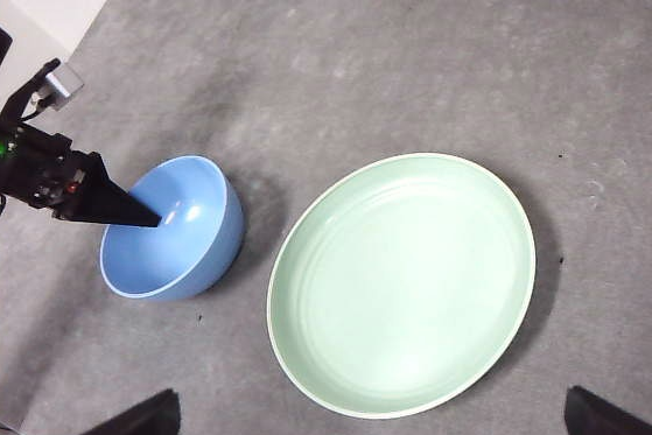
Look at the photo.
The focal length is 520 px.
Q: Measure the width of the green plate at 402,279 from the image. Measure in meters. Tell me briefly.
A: In reality, the green plate at 402,279 is 0.195 meters wide.
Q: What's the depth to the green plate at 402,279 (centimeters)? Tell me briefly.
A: The green plate at 402,279 is at a depth of 38.5 centimeters.
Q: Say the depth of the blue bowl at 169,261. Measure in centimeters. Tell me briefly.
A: The blue bowl at 169,261 lies at roughly 49.8 centimeters from the camera.
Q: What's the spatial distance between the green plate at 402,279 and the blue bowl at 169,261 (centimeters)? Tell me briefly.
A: Between the green plate at 402,279 and the blue bowl at 169,261, the distance is 24.3 centimeters.
